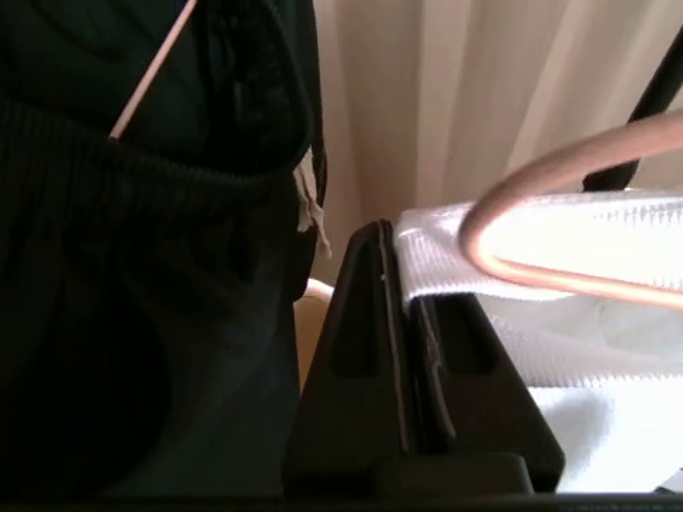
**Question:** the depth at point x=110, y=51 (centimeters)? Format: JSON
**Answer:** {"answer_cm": 21.3}

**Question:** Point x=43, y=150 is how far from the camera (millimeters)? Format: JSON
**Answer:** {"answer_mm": 172}

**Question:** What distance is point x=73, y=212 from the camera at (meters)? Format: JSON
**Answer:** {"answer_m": 0.186}

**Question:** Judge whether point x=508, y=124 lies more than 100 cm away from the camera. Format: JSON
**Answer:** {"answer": false}

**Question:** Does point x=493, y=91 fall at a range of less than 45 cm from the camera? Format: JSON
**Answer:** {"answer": false}

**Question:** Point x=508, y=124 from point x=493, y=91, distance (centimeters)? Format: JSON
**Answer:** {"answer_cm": 9.2}

